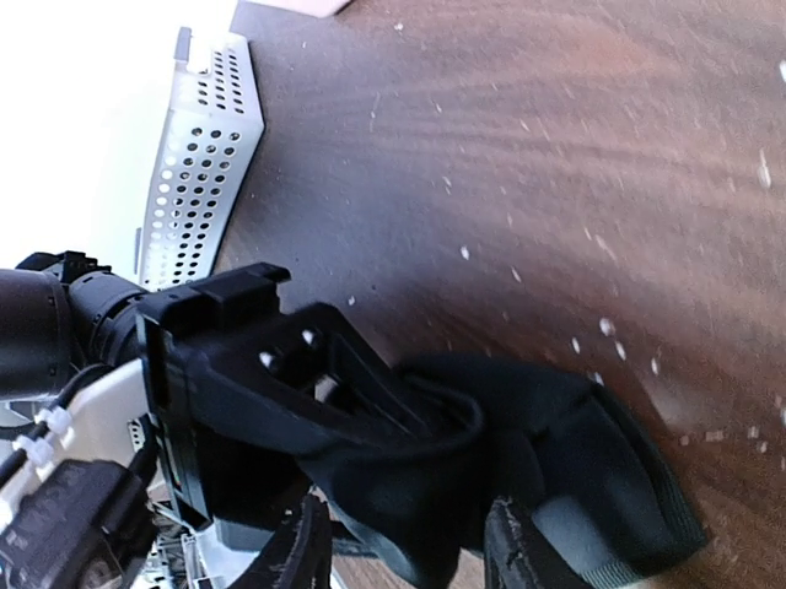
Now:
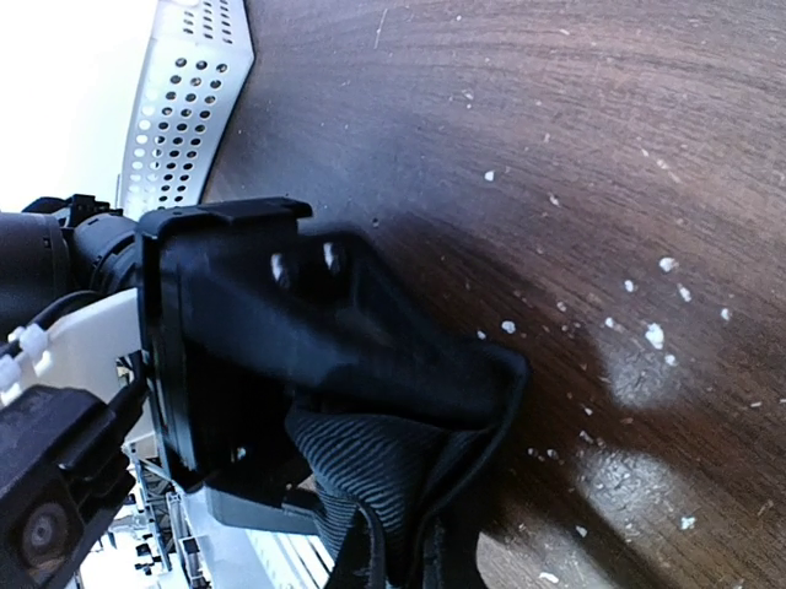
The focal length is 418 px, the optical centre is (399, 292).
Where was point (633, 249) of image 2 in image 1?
[579, 317]
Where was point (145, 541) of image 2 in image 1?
[157, 584]
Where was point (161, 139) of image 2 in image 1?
[179, 201]
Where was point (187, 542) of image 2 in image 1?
[202, 582]
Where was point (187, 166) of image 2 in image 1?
[203, 225]
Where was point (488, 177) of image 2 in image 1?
[464, 254]
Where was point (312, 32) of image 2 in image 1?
[316, 108]
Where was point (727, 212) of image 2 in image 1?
[655, 283]
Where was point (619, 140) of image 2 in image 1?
[567, 223]
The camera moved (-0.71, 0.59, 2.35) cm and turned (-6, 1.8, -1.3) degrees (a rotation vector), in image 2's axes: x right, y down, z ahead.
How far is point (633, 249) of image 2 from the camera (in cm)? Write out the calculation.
In image 1: (579, 317)
Lens distortion: too large to triangulate
Depth by eye ≈ 8.1 cm
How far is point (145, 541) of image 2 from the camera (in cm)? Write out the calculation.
In image 1: (157, 584)
Lens distortion: too large to triangulate
Depth by eye ≈ 251.9 cm
